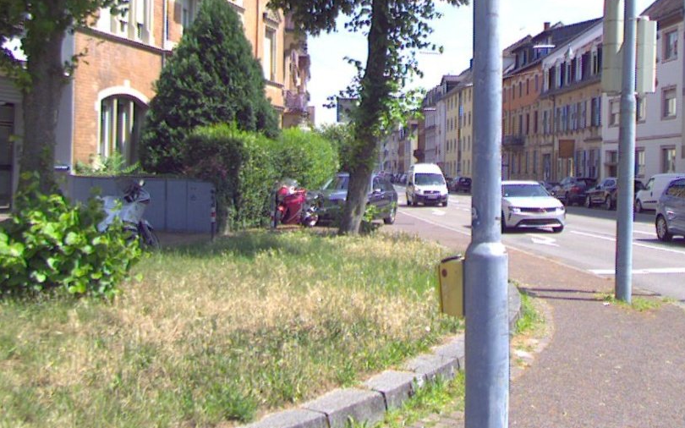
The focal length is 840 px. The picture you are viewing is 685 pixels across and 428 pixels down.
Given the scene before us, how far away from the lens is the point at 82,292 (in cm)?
735

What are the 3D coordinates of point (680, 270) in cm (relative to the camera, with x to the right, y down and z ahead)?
(538, 86, 1336)

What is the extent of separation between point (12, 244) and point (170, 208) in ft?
40.8

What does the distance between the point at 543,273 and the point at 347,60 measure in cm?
535

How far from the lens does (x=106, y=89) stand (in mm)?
21267

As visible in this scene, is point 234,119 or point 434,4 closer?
point 434,4

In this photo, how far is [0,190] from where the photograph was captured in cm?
2040

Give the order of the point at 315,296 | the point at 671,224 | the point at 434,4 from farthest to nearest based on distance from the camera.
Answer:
the point at 671,224 > the point at 434,4 > the point at 315,296

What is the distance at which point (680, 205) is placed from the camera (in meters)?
19.6

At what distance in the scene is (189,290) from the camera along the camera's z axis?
7655mm

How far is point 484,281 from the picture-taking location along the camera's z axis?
8403 millimetres

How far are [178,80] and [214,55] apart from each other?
1.18 metres

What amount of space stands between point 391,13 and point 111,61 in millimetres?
10008

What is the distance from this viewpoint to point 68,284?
718cm

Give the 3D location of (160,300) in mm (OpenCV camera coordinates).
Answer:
(-1473, 666, 6834)

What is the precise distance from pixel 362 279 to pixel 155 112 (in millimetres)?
13922

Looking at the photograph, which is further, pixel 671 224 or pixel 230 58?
pixel 230 58

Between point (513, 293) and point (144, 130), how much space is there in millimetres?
14795

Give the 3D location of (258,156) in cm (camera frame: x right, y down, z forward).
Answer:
(-200, -133, 1989)

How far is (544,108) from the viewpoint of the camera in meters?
67.4

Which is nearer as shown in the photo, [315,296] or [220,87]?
[315,296]

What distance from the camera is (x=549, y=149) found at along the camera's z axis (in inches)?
2610

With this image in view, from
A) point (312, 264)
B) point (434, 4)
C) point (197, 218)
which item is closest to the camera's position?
point (312, 264)
